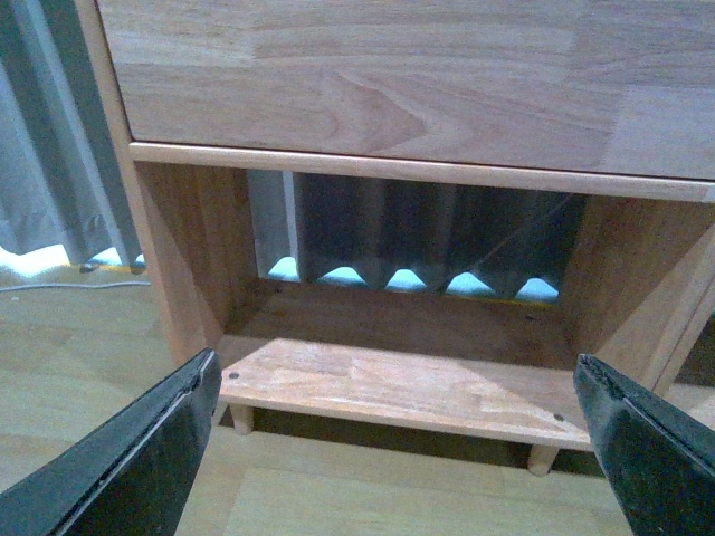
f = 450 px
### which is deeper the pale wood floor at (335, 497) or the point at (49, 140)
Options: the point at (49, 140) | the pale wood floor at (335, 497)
the point at (49, 140)

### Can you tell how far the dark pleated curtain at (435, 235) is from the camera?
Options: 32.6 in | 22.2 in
32.6 in

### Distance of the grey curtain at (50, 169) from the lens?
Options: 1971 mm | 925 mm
925 mm

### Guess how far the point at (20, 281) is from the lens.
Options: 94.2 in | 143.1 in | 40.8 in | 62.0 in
40.8 in

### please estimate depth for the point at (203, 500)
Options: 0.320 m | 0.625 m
0.625 m

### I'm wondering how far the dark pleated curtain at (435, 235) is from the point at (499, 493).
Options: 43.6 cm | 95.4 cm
43.6 cm

